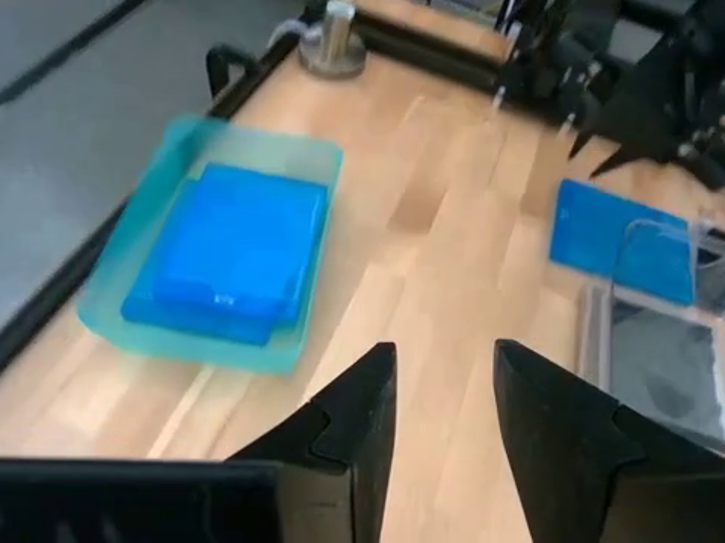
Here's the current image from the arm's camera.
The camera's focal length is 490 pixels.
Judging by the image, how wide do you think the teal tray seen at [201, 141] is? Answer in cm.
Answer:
19.6 cm
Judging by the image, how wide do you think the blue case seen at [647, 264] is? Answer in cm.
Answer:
18.0 cm
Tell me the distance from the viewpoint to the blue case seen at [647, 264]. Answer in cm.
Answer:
60.1 cm
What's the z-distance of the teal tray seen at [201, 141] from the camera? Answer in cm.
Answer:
54.0 cm
